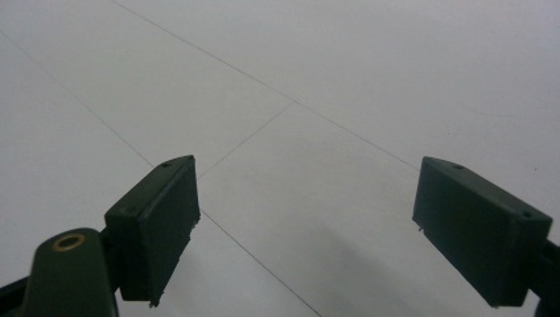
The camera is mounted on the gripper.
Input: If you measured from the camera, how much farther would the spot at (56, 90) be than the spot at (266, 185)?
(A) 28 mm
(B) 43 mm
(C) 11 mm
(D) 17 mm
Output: B
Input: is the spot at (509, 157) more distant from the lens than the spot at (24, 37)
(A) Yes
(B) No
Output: B
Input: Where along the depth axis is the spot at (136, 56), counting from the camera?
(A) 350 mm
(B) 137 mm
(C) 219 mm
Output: C
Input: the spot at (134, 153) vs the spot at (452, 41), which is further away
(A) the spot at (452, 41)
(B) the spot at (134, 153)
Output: A
